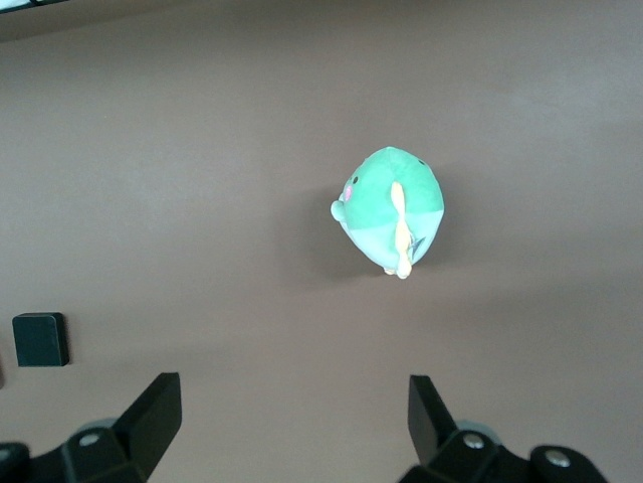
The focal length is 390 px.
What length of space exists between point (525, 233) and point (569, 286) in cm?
9.7

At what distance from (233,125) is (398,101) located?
0.233 metres

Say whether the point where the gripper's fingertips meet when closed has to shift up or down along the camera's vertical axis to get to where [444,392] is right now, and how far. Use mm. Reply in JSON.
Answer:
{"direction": "down", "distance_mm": 162}

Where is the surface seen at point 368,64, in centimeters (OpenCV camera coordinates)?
(6.0, -24.3, 52.8)

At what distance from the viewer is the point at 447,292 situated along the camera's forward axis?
556 mm

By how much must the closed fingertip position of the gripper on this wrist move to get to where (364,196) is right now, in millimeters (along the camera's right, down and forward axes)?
(51, -106, 223)

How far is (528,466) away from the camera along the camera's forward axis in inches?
3.90

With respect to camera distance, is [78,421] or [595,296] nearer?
[595,296]

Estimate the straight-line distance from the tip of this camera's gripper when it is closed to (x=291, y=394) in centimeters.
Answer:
46.3

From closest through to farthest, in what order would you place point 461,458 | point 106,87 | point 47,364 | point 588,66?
point 461,458
point 588,66
point 106,87
point 47,364

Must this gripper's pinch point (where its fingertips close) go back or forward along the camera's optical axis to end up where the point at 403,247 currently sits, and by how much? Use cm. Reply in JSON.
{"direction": "forward", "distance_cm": 21.1}

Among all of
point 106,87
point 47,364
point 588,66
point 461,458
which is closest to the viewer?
point 461,458

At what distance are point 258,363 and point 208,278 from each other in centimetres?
15.0

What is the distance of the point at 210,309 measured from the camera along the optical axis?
58.6 cm

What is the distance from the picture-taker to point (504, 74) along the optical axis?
0.517m

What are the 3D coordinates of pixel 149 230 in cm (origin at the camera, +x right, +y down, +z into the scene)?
(-26.1, -1.8, 57.9)

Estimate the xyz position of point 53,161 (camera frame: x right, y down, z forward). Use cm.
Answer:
(-40.5, -12.2, 57.7)

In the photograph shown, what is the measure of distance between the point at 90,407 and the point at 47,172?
1.229 feet

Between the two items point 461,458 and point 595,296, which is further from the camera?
point 595,296

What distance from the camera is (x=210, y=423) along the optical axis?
0.608 m

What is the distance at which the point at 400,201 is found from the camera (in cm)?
36.8

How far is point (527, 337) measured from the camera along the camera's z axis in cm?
55.5

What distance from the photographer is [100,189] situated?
0.577m

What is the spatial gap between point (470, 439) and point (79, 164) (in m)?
0.643

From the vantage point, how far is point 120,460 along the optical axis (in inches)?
4.06

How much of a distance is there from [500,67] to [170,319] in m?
0.593

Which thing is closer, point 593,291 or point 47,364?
point 593,291
